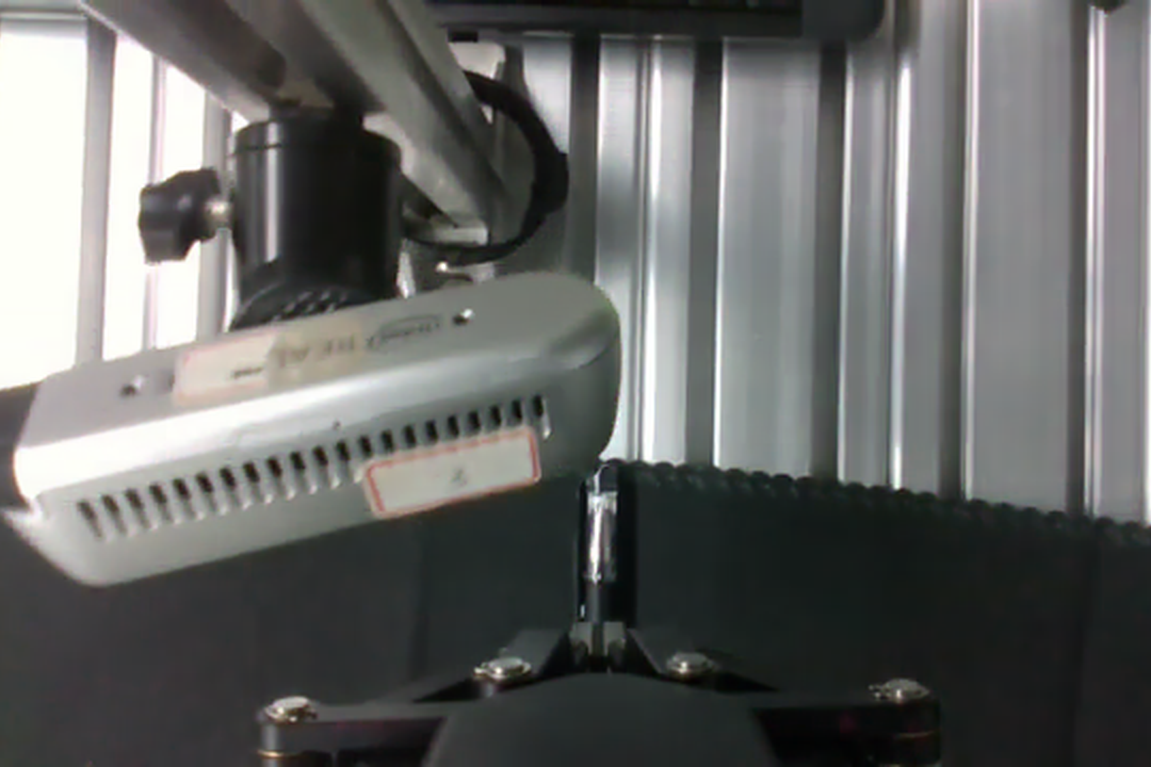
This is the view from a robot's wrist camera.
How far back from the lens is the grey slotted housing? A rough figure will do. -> 0.13 m
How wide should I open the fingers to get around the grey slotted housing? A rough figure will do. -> 0.03 m
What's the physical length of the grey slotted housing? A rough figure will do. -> 0.08 m
